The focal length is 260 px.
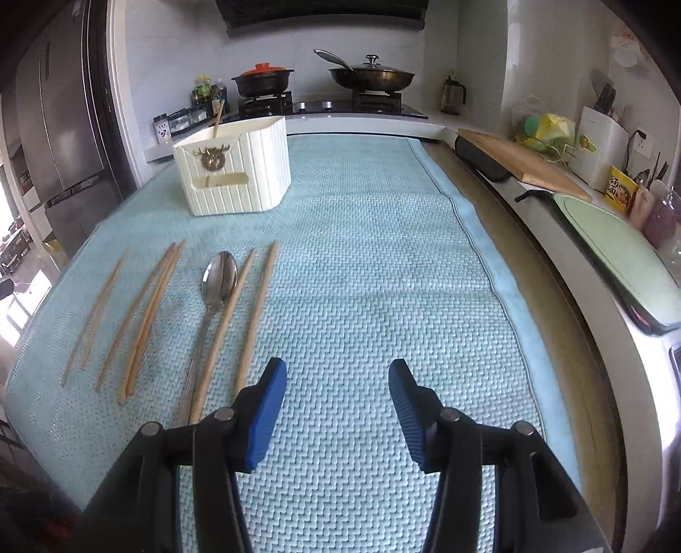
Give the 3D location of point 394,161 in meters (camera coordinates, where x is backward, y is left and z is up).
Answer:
(-0.514, -0.127, 0.293)

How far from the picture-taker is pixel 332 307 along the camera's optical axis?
0.243m

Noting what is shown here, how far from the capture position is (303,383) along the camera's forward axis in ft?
0.629

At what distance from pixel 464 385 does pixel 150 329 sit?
30.1cm

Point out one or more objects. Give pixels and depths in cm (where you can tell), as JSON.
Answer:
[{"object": "metal spoon", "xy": [219, 276], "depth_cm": 25.0}, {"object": "pan", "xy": [371, 76], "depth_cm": 64.5}, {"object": "cream utensil holder", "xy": [234, 170], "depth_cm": 31.2}, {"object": "green board", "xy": [617, 255]}, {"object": "light blue cloth", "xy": [374, 255], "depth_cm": 29.4}, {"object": "wooden cutting board", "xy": [524, 164], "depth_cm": 34.9}]

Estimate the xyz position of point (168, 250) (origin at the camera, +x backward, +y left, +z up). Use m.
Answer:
(-0.314, 0.239, 0.062)

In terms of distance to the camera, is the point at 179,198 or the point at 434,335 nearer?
the point at 434,335

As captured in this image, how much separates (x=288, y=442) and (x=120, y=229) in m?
0.507

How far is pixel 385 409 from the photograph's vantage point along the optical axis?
17.6 cm

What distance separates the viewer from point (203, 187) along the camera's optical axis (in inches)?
13.08

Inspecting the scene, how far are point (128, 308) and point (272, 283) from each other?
0.624ft

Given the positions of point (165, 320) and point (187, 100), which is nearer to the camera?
point (165, 320)

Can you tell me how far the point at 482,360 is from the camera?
0.649ft

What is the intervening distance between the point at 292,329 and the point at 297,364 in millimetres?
36

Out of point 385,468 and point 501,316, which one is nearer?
point 385,468

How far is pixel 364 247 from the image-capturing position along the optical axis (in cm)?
30.5

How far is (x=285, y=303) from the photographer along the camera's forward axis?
0.811ft

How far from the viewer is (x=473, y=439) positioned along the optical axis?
0.061 m
